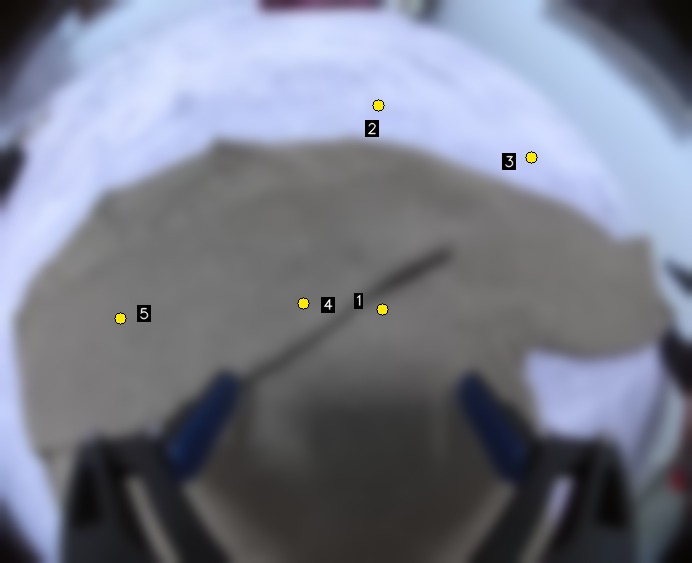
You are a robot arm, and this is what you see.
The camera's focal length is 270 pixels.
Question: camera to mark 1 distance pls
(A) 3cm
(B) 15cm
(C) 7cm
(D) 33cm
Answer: (B)

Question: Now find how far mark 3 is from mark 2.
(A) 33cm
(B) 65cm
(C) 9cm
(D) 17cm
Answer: (D)

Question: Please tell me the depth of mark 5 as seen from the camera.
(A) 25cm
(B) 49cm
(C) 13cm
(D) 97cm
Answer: (C)

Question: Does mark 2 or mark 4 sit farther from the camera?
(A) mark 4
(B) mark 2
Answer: (B)

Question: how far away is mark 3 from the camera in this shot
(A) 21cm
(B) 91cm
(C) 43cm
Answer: (A)

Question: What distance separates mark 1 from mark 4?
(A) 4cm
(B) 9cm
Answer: (A)

